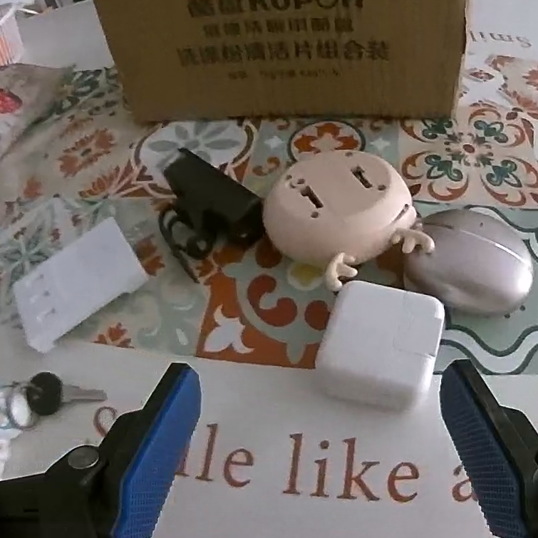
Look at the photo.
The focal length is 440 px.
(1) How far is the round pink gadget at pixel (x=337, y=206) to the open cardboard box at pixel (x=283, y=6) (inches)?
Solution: My estimate is 5.0 in.
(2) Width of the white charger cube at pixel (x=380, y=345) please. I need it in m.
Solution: I'd put it at 0.043 m.
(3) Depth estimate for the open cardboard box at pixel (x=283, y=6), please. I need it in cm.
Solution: Its depth is about 22.1 cm.
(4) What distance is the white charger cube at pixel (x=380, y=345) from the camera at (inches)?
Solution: The depth is 6.3 in.
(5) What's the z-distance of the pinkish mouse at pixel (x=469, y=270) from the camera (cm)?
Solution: Looks like 18.0 cm.
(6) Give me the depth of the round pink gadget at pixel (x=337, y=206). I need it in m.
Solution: Its depth is about 0.192 m.
